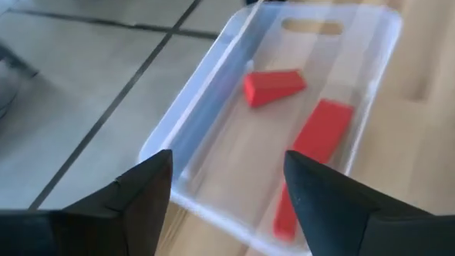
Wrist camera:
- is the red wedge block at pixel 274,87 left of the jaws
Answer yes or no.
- no
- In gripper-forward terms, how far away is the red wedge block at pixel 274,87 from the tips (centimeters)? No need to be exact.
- 16 cm.
